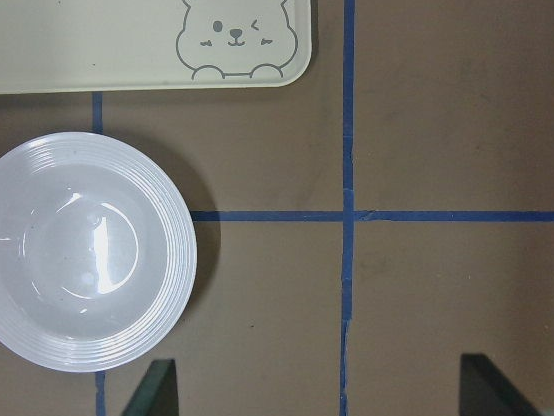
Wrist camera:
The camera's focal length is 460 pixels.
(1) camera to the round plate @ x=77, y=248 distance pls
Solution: about 17.8 inches
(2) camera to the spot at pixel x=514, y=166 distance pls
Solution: about 17.2 inches
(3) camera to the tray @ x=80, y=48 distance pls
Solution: about 17.4 inches
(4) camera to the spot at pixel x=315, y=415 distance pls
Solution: about 18.3 inches
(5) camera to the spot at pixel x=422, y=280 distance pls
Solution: about 17.7 inches
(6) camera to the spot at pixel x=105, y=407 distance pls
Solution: about 18.6 inches
